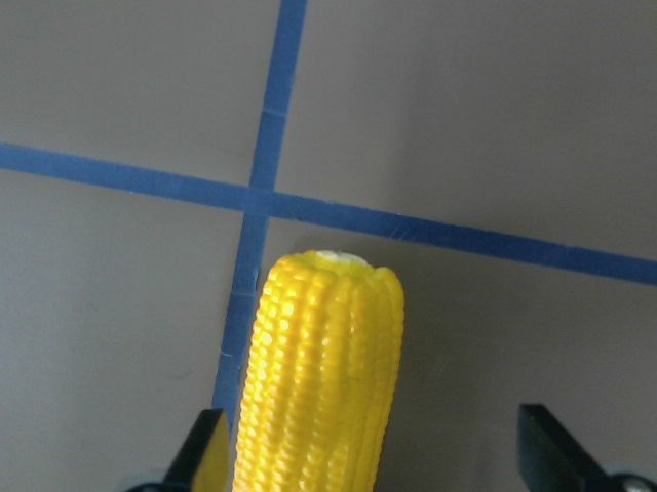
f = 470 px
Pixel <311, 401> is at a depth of 14.7 cm.
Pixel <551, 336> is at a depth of 19.1 cm.
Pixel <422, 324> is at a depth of 19.0 cm.
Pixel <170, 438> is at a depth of 19.2 cm.
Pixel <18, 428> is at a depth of 19.1 cm.
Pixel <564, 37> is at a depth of 17.9 cm.
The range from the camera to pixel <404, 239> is 18.6 cm.
